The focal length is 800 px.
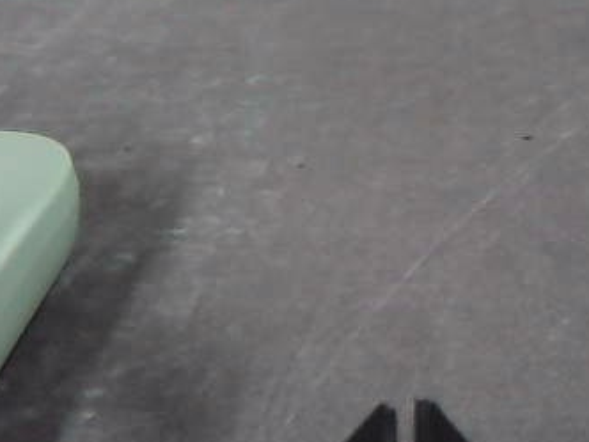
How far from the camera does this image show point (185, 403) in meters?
0.29

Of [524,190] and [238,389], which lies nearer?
[238,389]

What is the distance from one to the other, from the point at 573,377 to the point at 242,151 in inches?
9.38

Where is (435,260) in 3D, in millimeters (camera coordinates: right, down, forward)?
(62, 17, 349)

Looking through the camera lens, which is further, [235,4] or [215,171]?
[235,4]

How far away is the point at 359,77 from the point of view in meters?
0.53

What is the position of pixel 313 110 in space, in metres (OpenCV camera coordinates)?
(0.012, -0.067, 0.493)

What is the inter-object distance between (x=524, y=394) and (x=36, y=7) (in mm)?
573

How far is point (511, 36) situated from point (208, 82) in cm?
21.7

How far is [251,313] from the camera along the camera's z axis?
0.33 meters

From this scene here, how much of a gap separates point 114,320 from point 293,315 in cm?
7.3

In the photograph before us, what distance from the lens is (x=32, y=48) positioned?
2.038 ft

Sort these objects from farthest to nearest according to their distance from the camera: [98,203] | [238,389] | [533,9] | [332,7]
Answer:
[332,7]
[533,9]
[98,203]
[238,389]

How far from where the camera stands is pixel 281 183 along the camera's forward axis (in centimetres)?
42.0

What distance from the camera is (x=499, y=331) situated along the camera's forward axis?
1.004 ft

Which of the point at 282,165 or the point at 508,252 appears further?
the point at 282,165

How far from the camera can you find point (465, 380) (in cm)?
28.6

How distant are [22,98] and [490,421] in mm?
394

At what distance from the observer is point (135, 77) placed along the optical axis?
1.841 ft

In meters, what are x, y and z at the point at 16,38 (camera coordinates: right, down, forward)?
(-0.207, -0.138, 0.643)

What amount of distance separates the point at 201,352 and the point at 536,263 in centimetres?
14.7

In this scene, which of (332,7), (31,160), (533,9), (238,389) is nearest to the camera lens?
(238,389)

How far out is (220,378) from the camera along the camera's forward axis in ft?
0.99
